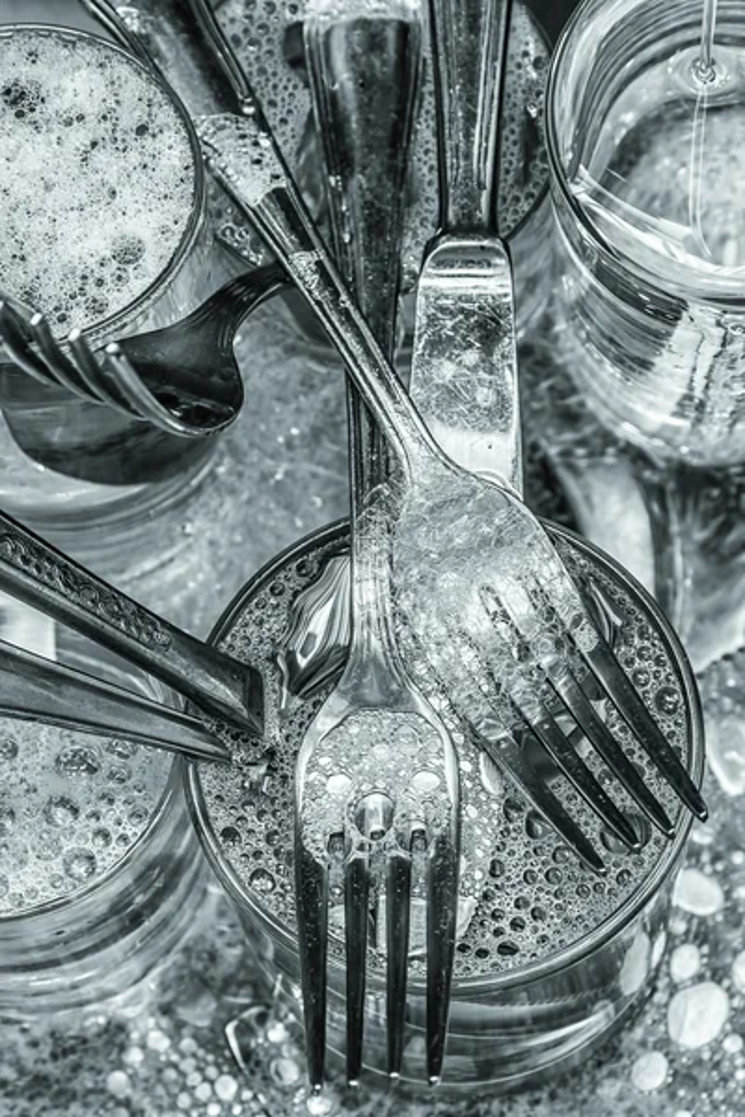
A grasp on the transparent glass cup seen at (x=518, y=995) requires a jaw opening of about 0.075 metres.
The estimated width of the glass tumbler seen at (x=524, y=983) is 0.083 metres.
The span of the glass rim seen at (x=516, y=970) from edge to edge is 0.079 metres.
